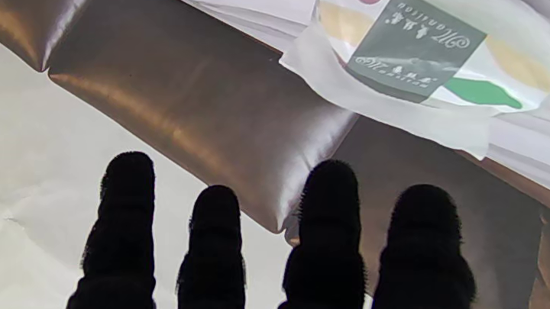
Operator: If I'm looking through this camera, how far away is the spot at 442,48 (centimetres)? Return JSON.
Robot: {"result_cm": 20.2}
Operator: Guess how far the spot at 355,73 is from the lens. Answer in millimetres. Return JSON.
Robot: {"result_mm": 222}
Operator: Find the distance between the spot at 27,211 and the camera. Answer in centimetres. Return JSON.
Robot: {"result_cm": 50.8}
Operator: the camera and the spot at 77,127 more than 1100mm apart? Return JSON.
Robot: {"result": false}
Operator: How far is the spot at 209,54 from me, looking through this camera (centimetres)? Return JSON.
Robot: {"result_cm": 52.5}
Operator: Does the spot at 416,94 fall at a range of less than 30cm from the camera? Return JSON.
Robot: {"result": true}
